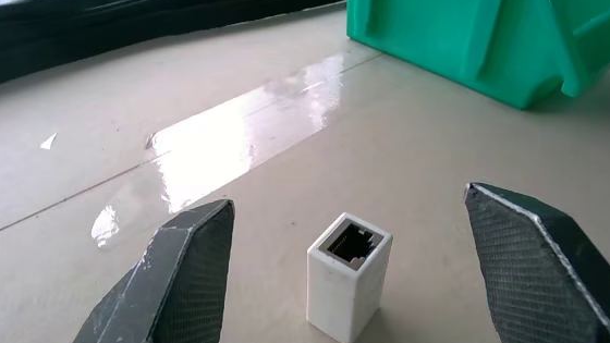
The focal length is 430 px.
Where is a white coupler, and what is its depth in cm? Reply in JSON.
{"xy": [349, 279], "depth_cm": 12.0}
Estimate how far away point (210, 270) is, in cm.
8.3
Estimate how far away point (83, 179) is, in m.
0.205
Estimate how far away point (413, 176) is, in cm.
20.4
